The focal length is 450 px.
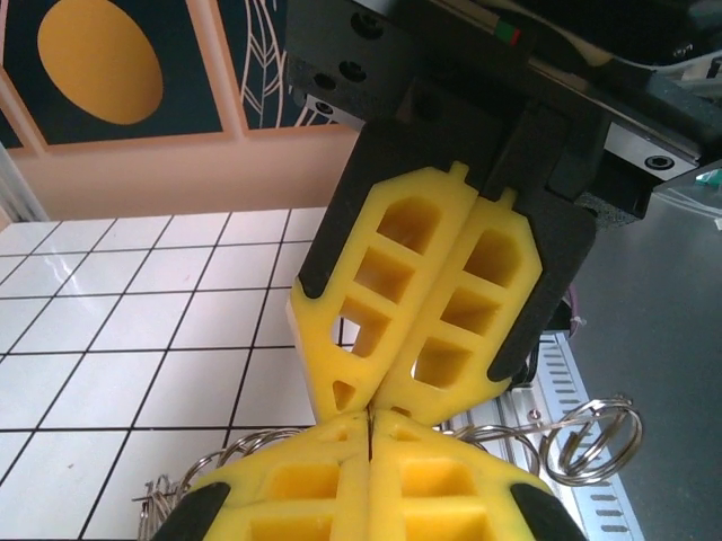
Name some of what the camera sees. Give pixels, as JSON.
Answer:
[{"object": "keyring", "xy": [592, 440]}]

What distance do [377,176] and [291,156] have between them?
0.678 meters

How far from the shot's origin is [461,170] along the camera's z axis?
0.092m

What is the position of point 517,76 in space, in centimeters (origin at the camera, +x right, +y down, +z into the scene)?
(3.2, -4.0, 9.0)

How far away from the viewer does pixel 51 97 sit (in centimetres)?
69.4

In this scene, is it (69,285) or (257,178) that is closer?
(69,285)

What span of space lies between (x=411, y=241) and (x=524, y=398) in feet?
1.230

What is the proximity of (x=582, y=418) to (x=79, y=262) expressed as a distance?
685 millimetres

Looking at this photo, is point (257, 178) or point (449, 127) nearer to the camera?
point (449, 127)

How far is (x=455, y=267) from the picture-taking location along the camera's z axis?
9.4cm

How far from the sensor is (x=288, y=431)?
41.1cm

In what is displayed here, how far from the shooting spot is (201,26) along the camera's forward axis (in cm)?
62.0

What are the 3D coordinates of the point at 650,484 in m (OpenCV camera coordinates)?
(0.233, 0.169, 0.353)

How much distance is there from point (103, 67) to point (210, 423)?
0.563 metres

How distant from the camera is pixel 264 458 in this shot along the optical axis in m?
0.072

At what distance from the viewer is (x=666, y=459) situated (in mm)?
367

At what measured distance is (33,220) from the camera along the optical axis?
820 millimetres

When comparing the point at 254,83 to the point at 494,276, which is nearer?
the point at 494,276
